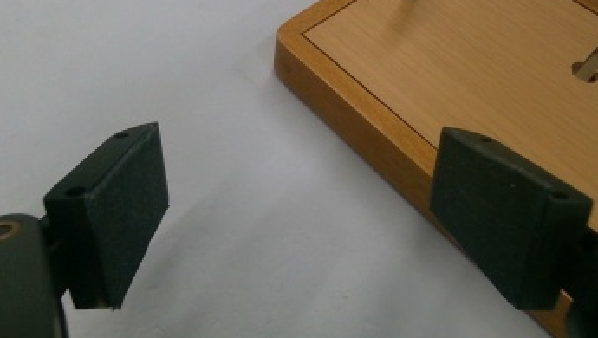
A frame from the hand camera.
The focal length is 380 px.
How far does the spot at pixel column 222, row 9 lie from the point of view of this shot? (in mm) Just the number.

165

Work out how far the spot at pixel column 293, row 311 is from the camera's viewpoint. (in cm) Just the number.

11.4

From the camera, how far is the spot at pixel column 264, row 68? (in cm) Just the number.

15.3

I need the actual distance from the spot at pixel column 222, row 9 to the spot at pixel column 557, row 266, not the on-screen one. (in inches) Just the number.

6.0

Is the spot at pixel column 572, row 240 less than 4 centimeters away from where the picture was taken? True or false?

False

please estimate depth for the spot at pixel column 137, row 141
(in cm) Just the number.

8.4

